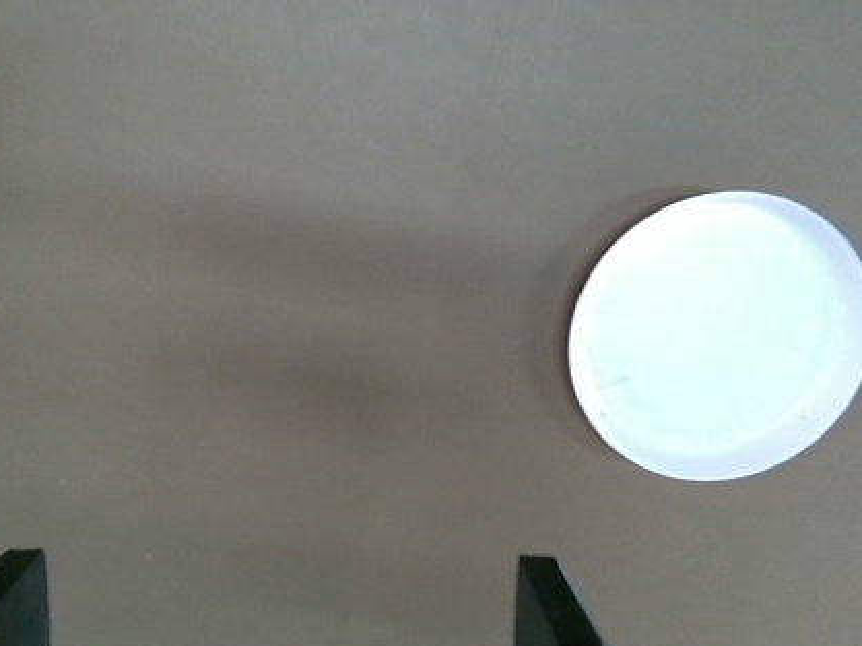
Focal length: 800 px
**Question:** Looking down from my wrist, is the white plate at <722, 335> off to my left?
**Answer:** no

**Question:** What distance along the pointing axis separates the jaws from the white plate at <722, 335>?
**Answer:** Approx. 33.7 centimeters.

